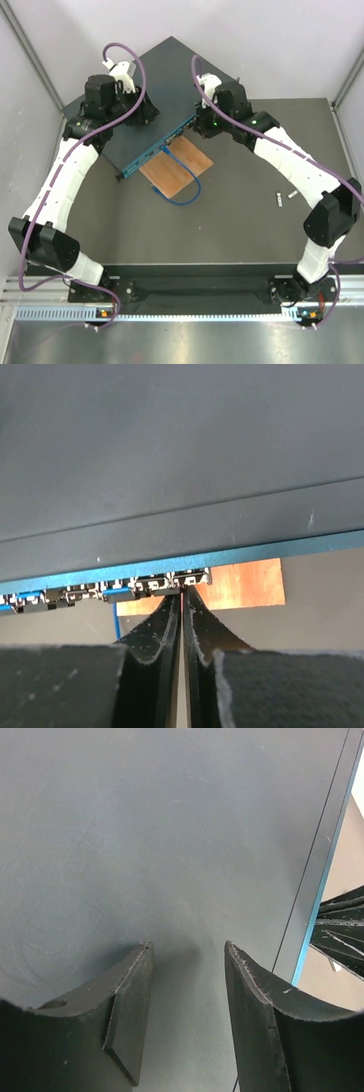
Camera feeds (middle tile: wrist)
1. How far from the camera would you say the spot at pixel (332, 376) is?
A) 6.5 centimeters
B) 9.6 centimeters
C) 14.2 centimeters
B)
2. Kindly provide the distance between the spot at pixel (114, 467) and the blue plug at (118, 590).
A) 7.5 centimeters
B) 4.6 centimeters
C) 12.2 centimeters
B)
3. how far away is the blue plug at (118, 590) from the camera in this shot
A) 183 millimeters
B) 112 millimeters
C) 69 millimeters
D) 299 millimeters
B)
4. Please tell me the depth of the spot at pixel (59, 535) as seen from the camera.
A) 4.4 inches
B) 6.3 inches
A)
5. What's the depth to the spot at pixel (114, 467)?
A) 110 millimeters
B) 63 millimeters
A)
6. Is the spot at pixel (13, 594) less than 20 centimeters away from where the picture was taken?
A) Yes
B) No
A)
